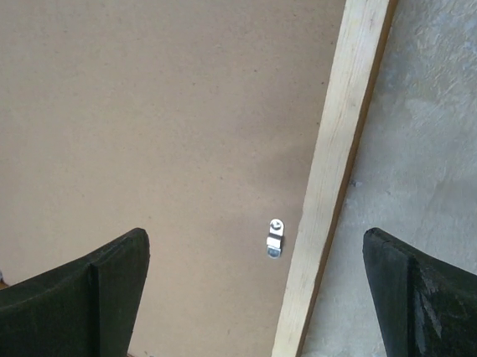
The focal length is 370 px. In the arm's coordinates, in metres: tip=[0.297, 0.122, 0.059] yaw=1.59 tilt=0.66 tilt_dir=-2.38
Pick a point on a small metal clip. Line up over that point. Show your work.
Small metal clip: at (274, 242)
Where the gripper would land: (298, 195)
Offset right in the image ≈ -0.014 m
Offset up in the image ≈ -0.032 m
Image right, in the arm's axes = (cos(yaw), sin(yaw)) = (cos(1.59), sin(1.59)) = (-0.019, 1.000)
Image up, in the arm's axes = (-sin(yaw), cos(yaw)) = (-1.000, -0.019)
Move = offset right × image right + offset up × image up = -0.014 × (-0.019, 1.000) + (-0.032) × (-1.000, -0.019) = (0.032, -0.013) m
Target = tip + move = (0.297, 0.122) + (0.032, -0.013) = (0.329, 0.109) m
Distance to move = √(0.032² + (-0.013)²) = 0.035 m
Already lined up (within 0.02 m)? 0.035 ≥ 0.02, so no
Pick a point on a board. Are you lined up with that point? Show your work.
Board: at (108, 113)
Where the gripper would land: (298, 195)
Offset right in the image ≈ -0.124 m
Offset up in the image ≈ 0.032 m
Image right, in the arm's axes = (cos(yaw), sin(yaw)) = (cos(1.59), sin(1.59)) = (-0.019, 1.000)
Image up, in the arm's axes = (-sin(yaw), cos(yaw)) = (-1.000, -0.019)
Move = offset right × image right + offset up × image up = -0.124 × (-0.019, 1.000) + 0.032 × (-1.000, -0.019) = (-0.030, -0.125) m
Target = tip + move = (0.297, 0.122) + (-0.030, -0.125) = (0.267, -0.003) m
Distance to move = √((-0.030)² + (-0.125)²) = 0.129 m
Lined up (within 0.02 m)? 0.129 ≥ 0.02, so no
